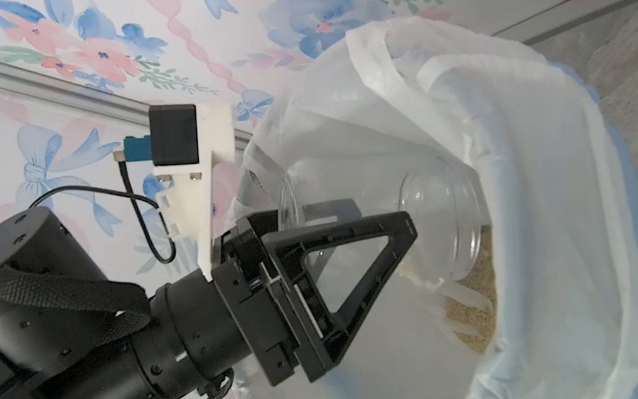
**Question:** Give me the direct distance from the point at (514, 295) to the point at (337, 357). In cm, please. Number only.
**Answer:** 8.9

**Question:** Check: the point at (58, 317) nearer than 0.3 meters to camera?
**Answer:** Yes

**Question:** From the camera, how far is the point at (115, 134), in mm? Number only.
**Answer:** 734

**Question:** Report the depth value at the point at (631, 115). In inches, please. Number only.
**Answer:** 14.6

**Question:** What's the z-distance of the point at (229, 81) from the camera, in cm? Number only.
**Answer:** 65.5

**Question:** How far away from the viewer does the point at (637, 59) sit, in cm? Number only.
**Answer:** 37.4

